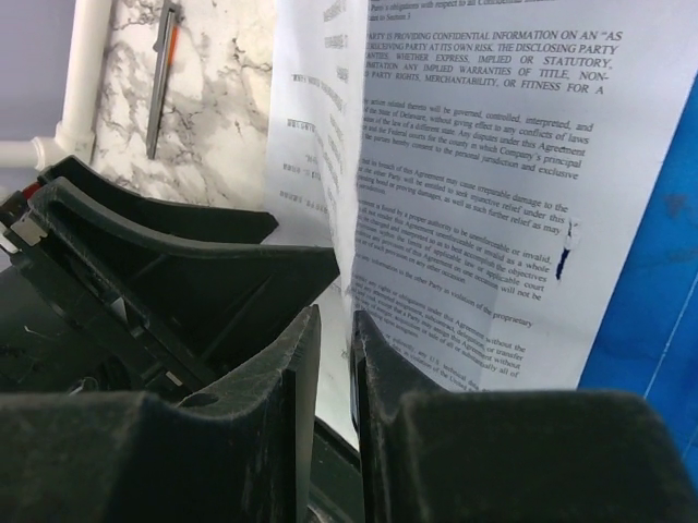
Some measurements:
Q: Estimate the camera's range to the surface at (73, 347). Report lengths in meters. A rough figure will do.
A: The surface at (73, 347) sits about 0.17 meters away.
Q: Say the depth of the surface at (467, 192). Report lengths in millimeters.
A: That's 192 millimeters.
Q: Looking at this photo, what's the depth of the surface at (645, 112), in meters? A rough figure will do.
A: Close to 0.15 meters.
